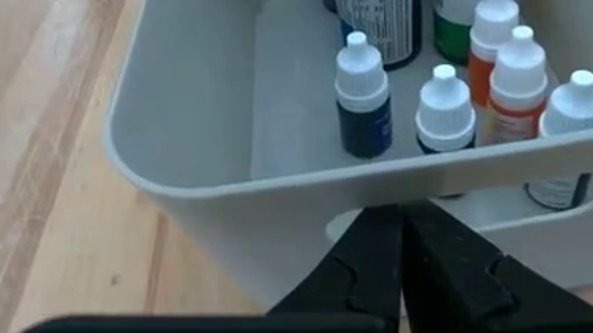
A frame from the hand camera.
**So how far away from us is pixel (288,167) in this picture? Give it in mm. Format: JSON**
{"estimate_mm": 194}

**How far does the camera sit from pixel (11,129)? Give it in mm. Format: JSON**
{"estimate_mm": 242}

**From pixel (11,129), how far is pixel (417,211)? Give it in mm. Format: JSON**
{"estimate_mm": 212}

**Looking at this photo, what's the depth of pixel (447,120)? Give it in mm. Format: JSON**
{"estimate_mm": 156}

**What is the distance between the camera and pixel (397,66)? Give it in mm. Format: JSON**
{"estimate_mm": 216}

